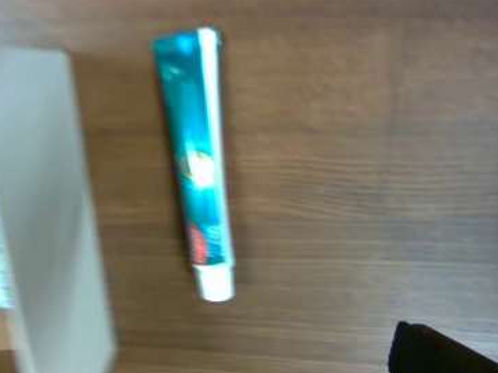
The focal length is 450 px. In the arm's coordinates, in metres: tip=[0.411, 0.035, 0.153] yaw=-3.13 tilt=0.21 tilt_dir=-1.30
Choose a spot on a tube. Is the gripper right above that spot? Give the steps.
Tube: pixel (186, 51)
Spot straight below the gripper: (204, 181)
Error right in the image ≈ -0.010 m
Error up in the image ≈ 0.066 m
Image right, in the arm's axes = (cos(yaw), sin(yaw)) = (cos(-3.13), sin(-3.13)) = (-1.000, -0.012)
Image up, in the arm's axes = (-sin(yaw), cos(yaw)) = (0.012, -1.000)
Move = error right × image right + error up × image up = -0.010 × (-1.000, -0.012) + 0.066 × (0.012, -1.000) = (0.011, -0.066) m
Goal = tip + move = (0.411, 0.035) + (0.011, -0.066) = (0.422, -0.031) m
Length of the move = √(0.011² + (-0.066)²) = 0.067 m
Lined up (within 0.02 m)? 0.067 ≥ 0.02, so no
